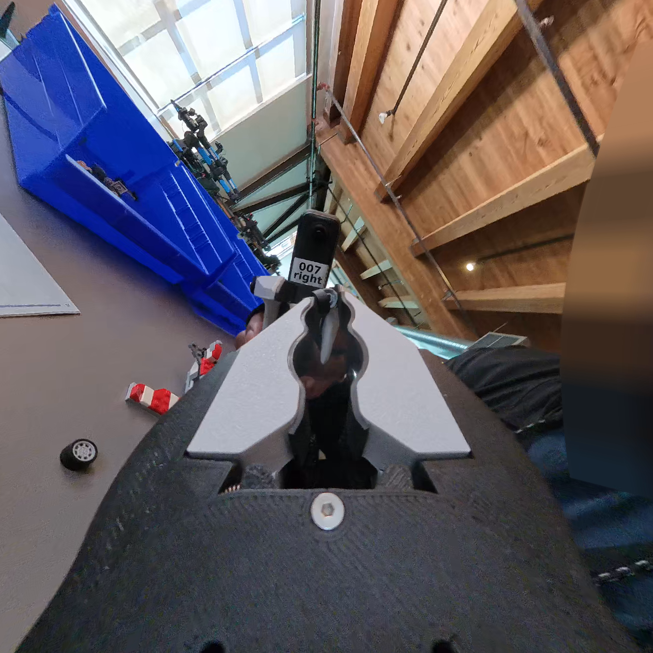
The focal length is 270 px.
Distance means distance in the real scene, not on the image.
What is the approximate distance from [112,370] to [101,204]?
6.82 inches

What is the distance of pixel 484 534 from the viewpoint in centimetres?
4.7

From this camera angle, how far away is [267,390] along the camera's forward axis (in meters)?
0.080

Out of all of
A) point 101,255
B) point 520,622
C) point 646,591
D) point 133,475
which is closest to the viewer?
point 520,622

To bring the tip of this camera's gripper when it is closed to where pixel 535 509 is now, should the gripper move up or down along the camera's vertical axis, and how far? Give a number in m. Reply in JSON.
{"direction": "down", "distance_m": 0.052}

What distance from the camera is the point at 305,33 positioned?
329.5 centimetres

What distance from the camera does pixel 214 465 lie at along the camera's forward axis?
0.202 feet

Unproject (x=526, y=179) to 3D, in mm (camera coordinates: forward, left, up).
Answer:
(2463, -1799, 1322)

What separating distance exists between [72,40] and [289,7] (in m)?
4.054

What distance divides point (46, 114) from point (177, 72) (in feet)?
12.261

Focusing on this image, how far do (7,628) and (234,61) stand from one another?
4332 mm

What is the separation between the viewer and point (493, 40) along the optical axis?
6.569 feet

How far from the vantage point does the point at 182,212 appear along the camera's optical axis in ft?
1.510

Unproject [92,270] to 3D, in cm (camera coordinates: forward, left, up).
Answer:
(25.7, 21.9, 5.2)

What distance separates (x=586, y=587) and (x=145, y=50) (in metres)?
3.902

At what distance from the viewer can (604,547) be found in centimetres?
20.6

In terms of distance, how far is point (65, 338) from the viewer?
18.4 centimetres

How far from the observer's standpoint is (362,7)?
286.3 centimetres

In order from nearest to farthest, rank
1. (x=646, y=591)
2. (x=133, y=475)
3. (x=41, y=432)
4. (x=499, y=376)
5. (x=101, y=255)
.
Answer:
(x=133, y=475) → (x=41, y=432) → (x=646, y=591) → (x=101, y=255) → (x=499, y=376)

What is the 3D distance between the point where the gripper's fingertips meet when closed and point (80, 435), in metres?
0.160

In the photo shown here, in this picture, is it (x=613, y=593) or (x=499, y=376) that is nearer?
(x=613, y=593)

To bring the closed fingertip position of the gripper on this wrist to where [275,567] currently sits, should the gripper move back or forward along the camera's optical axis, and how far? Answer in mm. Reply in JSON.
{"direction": "back", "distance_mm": 109}

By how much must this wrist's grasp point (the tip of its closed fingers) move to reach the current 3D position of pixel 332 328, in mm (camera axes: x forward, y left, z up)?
(46, -4, -17)

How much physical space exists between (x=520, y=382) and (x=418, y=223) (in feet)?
16.693

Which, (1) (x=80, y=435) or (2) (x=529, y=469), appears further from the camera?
(1) (x=80, y=435)

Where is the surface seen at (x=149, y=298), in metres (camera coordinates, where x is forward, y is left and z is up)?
(0.319, 0.207, 0.033)

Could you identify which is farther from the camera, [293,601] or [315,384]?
[315,384]
